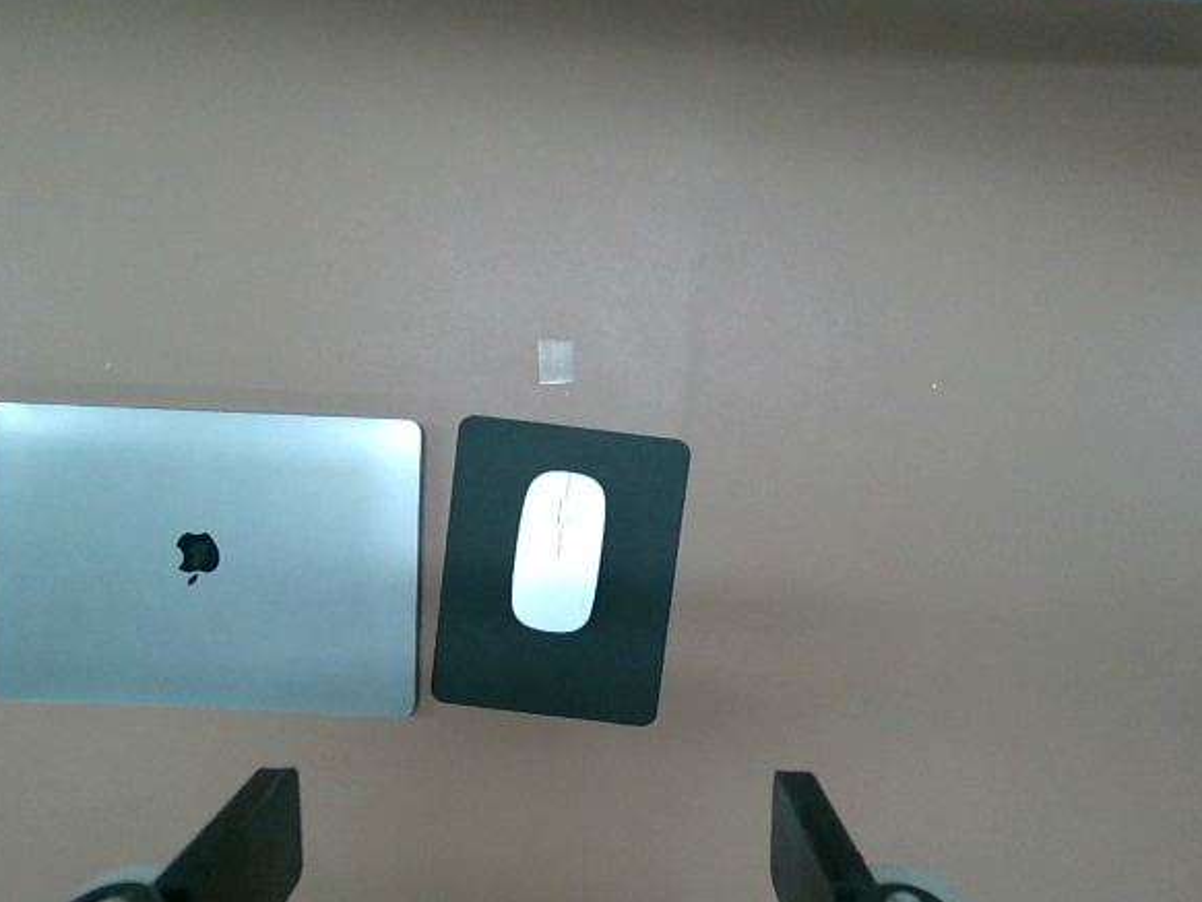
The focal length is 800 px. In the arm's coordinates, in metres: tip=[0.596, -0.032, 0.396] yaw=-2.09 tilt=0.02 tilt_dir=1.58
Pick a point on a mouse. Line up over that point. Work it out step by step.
Mouse: at (562, 521)
Where the gripper would land: (583, 521)
Gap right in the image ≈ -0.014 m
Gap up in the image ≈ 0.000 m
Image right, in the arm's axes = (cos(yaw), sin(yaw)) = (cos(-2.09), sin(-2.09)) = (-0.496, -0.868)
Image up, in the arm's axes = (-sin(yaw), cos(yaw)) = (0.868, -0.496)
Move = gap right · image right + gap up · image up = -0.014 · (-0.496, -0.868) + 0.000 · (0.868, -0.496) = (0.007, 0.012) m
New position = tip + move = (0.596, -0.032) + (0.007, 0.012) = (0.603, -0.020) m
Distance to move = √(0.007² + 0.012²) = 0.014 m
Lined up already (within 0.02 m)? 0.014 < 0.02, so yes
